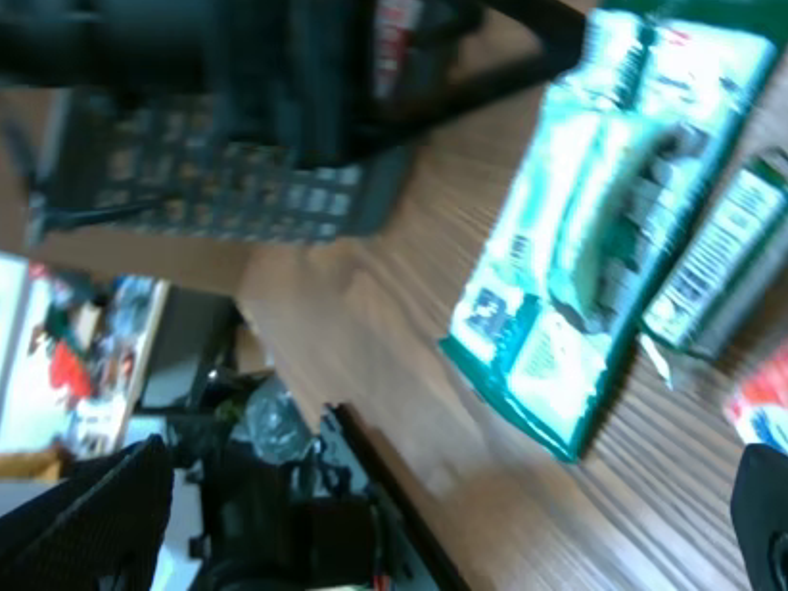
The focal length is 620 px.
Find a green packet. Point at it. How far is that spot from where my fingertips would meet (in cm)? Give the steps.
Where the fingertips would meet: at (450, 472), depth ≈ 9.5 cm
Green packet: at (643, 112), depth ≈ 35.2 cm
Ahead = object depth − fingertip depth = 35.2 − 9.5 = 25.7 cm
Right of the fingertips ≈ 10.8 cm
Down from the fingertips ≈ -10.9 cm
Straight-line distance = √(ahead² + right² + down²) = √(25.7² + 10.8² + (-10.9)²) = 29.9 cm
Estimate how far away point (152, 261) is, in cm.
94.7
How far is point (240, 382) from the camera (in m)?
2.503
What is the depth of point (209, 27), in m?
0.155
